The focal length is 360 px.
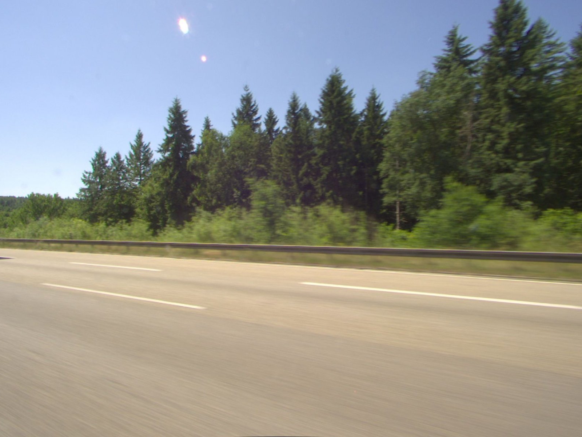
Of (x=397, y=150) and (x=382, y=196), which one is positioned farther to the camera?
(x=382, y=196)

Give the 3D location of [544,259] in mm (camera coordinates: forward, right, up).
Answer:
(11576, 7983, -1237)

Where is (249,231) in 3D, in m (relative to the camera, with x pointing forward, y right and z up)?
(25.99, -3.06, -0.94)

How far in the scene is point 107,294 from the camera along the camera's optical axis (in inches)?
319

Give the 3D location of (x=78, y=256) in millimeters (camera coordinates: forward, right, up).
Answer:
(19518, -11917, -2046)

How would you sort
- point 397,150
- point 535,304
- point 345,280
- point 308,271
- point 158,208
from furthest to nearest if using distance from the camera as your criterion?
point 158,208
point 397,150
point 308,271
point 345,280
point 535,304

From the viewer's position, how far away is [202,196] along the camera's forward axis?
63745 mm

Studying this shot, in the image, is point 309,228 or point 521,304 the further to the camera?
point 309,228

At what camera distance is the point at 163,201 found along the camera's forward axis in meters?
64.8

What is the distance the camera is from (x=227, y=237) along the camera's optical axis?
2385 cm

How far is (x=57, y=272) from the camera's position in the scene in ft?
39.7

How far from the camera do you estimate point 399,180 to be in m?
40.9

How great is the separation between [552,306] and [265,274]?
305 inches

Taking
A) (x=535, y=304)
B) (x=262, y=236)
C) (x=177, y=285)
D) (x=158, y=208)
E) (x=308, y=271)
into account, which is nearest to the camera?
(x=535, y=304)

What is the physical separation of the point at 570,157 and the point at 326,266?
43566 millimetres

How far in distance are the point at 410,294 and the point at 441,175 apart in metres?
29.9

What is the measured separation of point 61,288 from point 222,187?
169 feet

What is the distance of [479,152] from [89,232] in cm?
3934

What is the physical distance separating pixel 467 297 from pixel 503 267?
191 inches

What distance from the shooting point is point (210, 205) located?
73.5m

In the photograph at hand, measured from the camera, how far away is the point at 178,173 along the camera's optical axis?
63.8 metres

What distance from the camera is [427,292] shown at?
344 inches

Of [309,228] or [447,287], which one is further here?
[309,228]
